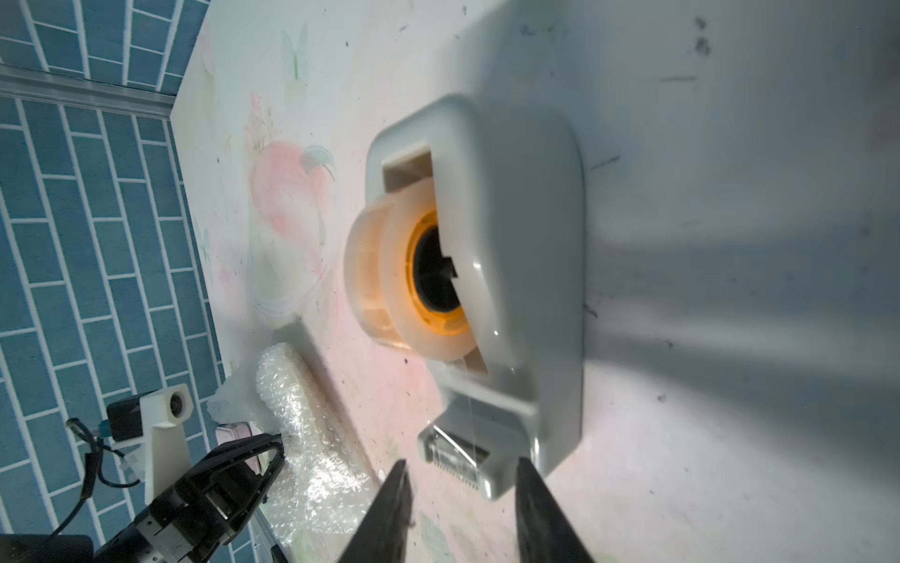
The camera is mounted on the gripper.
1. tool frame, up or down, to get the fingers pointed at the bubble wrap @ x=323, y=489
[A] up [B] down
B
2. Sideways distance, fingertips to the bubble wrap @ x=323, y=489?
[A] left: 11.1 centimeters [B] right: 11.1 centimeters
A
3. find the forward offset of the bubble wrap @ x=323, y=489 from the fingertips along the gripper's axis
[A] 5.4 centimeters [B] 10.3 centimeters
B
